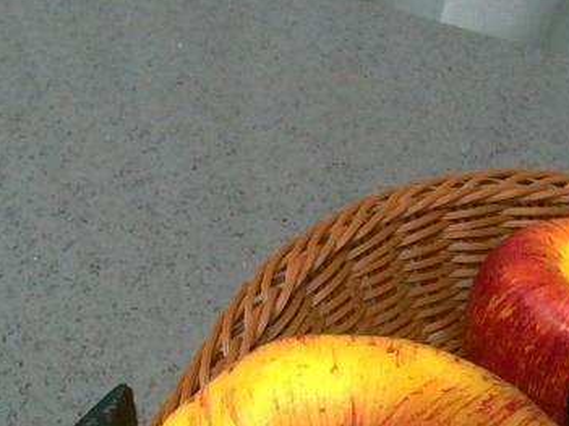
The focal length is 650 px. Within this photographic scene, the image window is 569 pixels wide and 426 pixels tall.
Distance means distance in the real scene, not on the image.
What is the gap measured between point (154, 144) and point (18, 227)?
0.092 metres

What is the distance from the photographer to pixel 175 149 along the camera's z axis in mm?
375

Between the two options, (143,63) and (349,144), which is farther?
(143,63)

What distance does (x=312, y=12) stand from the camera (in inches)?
20.00

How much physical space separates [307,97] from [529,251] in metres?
0.232

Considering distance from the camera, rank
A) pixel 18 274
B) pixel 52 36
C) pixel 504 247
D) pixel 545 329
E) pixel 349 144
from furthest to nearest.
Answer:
pixel 52 36, pixel 349 144, pixel 18 274, pixel 504 247, pixel 545 329

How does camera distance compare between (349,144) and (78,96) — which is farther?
(78,96)

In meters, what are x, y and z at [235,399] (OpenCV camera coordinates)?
(-0.006, 0.022, 0.076)

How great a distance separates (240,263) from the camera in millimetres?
311

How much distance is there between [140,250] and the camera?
0.316 m

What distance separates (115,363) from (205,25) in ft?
0.977

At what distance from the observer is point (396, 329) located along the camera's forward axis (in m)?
0.259

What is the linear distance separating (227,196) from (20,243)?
10.7cm

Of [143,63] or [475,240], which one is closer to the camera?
[475,240]

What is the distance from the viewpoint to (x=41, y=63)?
44.2 cm

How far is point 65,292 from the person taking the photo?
29.6cm

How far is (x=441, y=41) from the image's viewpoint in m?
0.482

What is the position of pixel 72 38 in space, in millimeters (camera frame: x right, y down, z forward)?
(-151, -124, 467)

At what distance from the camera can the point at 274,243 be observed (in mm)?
321

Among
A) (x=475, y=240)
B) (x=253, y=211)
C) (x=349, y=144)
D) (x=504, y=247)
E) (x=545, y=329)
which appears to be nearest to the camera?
(x=545, y=329)

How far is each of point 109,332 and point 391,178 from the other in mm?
172

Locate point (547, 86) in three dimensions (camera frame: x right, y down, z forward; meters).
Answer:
(0.176, -0.084, 0.439)

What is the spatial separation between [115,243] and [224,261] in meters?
0.056
